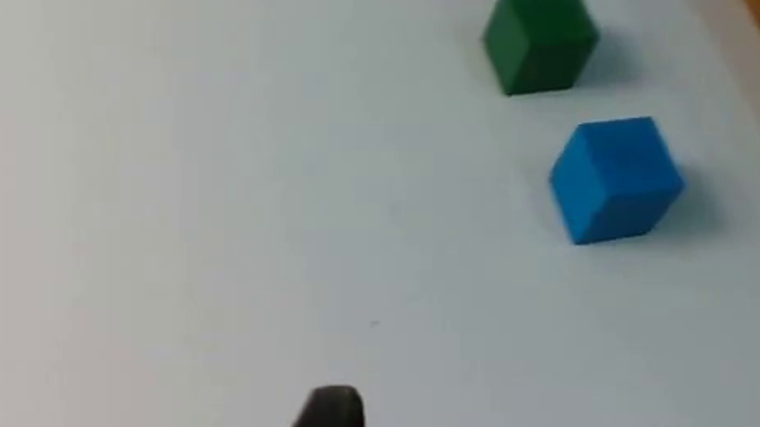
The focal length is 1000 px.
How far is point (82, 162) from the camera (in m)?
0.54
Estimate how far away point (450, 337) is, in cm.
52.3
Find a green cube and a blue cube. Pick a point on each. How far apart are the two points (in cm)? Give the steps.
Green cube: pixel (540, 36), depth ≈ 60.0 cm
Blue cube: pixel (615, 175), depth ≈ 54.6 cm
Gap across the image ≈ 9.0 cm
Depth gap = 60.0 − 54.6 = 5.4 cm
Total distance = √(gap across the image² + depth gap²) = √(9.0² + 5.4²) = 10.5 cm
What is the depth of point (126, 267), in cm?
50.8
